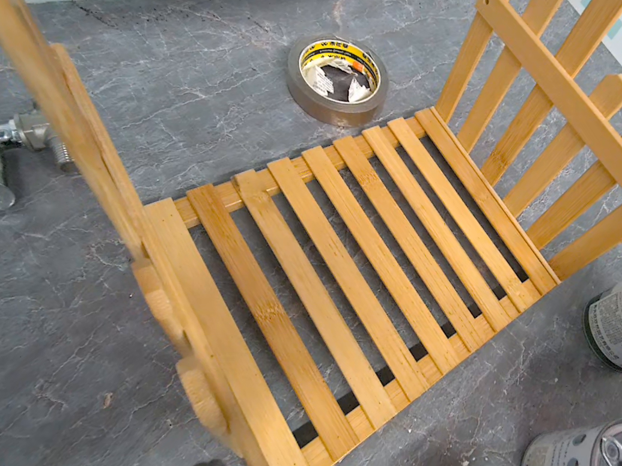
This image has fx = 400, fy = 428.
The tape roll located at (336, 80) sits 43.0 cm from the camera.
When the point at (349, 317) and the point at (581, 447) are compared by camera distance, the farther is the point at (349, 317).
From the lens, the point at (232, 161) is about 37.6 cm away.
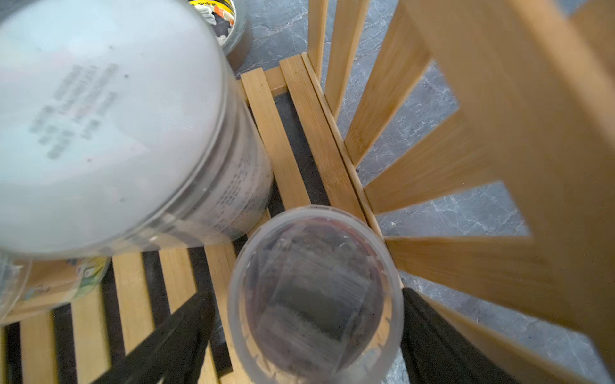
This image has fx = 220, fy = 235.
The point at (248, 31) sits 21.1 cm from the camera.
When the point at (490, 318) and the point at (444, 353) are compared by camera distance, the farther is the point at (490, 318).
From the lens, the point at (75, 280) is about 13.9 cm away.
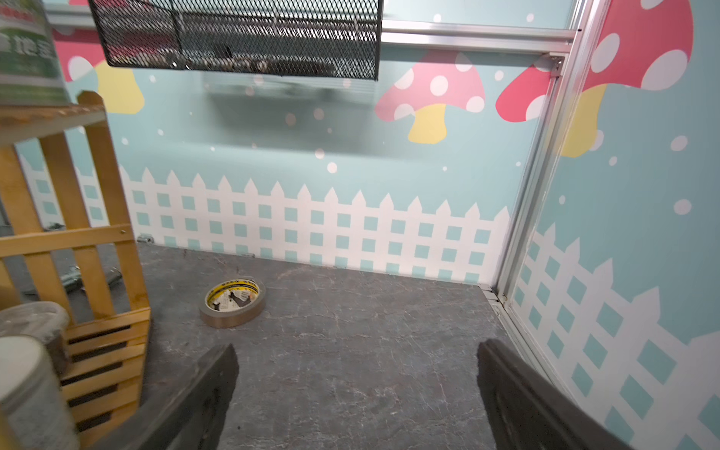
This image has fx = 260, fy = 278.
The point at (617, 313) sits 32.7 cm from the camera.
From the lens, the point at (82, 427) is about 25.1 cm away.
